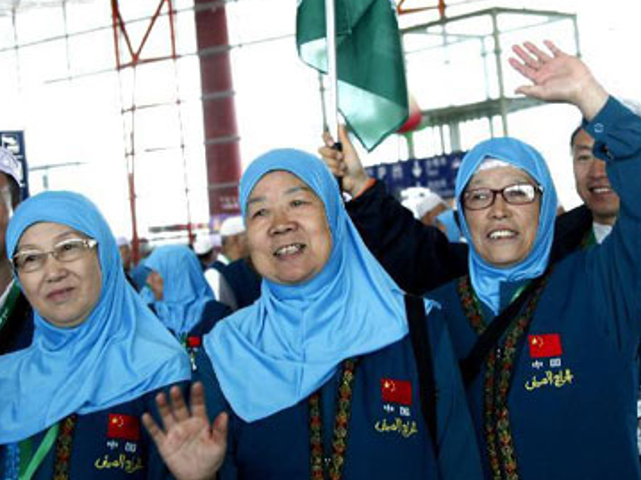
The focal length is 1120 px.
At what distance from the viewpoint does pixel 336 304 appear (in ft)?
7.33

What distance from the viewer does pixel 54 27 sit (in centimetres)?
1861

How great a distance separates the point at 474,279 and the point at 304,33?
1392 mm

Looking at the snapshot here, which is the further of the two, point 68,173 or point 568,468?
point 68,173

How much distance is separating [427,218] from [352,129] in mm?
4039

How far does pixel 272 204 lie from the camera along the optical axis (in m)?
2.28

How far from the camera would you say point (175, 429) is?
200 cm

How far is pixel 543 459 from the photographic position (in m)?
2.21

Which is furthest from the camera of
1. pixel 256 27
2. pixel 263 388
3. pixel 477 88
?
pixel 256 27

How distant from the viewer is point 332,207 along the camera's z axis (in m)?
2.30

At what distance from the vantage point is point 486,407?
2.28m

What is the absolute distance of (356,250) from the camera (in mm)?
2319

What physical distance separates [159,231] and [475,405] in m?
15.9

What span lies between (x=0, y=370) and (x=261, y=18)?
616 inches

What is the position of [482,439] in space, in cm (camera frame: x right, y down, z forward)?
(33, 41, 227)

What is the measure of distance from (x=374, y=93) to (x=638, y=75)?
39.7ft

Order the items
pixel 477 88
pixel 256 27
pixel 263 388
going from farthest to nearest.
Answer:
pixel 256 27
pixel 477 88
pixel 263 388

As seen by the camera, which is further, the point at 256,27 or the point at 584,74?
the point at 256,27

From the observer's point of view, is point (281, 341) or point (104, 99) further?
point (104, 99)

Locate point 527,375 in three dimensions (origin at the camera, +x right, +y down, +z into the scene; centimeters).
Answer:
(42, 28, 227)

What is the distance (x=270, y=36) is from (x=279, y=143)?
67.8 inches

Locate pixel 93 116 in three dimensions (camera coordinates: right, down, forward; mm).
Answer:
(-3646, -1978, 18133)

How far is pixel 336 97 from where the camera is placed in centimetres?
318
